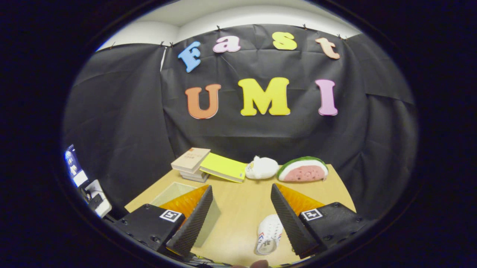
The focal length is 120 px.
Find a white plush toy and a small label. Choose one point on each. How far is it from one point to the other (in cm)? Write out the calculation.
White plush toy: at (262, 168), depth ≈ 63.6 cm
Small label: at (312, 214), depth ≈ 6.1 cm
Offset across the image ≈ 13.9 cm
Depth offset = 63.6 − 6.1 = 57.5 cm
Distance = √(offset across the image² + depth offset²) = √(13.9² + 57.5²) = 59.2 cm
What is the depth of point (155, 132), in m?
0.921
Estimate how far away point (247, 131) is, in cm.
87.9
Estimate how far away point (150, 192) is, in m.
0.475
